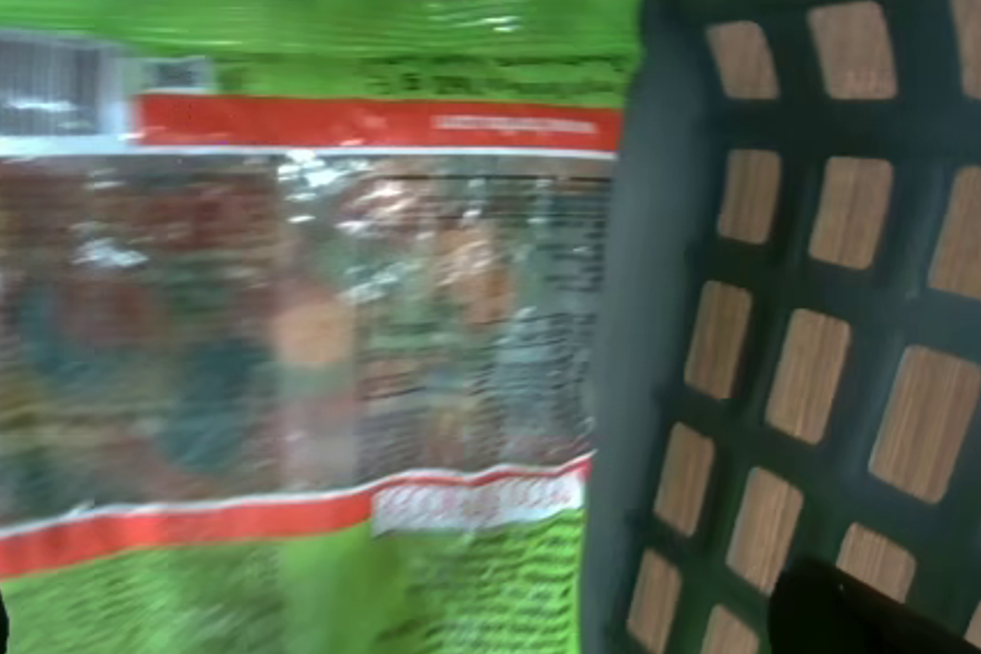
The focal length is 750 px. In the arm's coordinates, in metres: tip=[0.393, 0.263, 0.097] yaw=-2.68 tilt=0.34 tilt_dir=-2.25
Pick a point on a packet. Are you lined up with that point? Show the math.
Packet: at (247, 185)
Where the gripper would land: (305, 434)
Error right in the image ≈ -0.008 m
Error up in the image ≈ 0.046 m
Image right, in the arm's axes = (cos(yaw), sin(yaw)) = (cos(-2.68), sin(-2.68)) = (-0.895, -0.445)
Image up, in the arm's axes = (-sin(yaw), cos(yaw)) = (0.445, -0.895)
Move = error right × image right + error up × image up = -0.008 × (-0.895, -0.445) + 0.046 × (0.445, -0.895) = (0.028, -0.038) m
Target = tip + move = (0.393, 0.263) + (0.028, -0.038) = (0.421, 0.225) m
Distance to move = √(0.028² + (-0.038)²) = 0.047 m
Lined up (within 0.02 m)? 0.047 ≥ 0.02, so no
